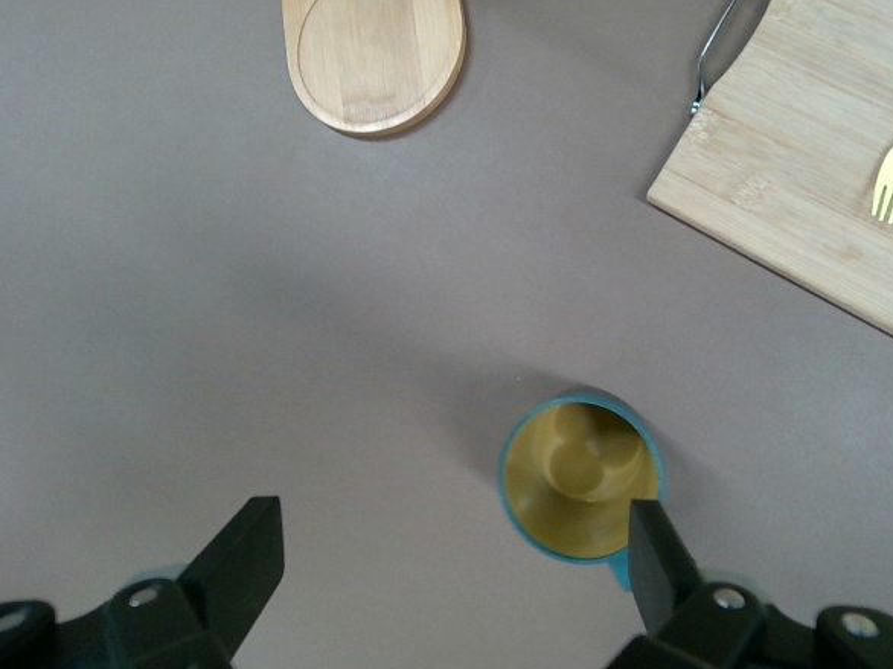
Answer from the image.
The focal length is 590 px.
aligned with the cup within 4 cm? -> no
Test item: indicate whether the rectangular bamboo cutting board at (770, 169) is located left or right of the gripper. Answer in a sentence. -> From the hand's current position, the rectangular bamboo cutting board is to the right.
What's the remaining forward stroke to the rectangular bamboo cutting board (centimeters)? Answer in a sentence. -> To be level with the rectangular bamboo cutting board, the gripper must still advance 20.6 cm.
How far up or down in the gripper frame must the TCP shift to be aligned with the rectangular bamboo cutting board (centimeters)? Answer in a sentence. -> On the wrist cam picture, the rectangular bamboo cutting board is away from where the fingers aim, vertically, by 13.0 cm up.
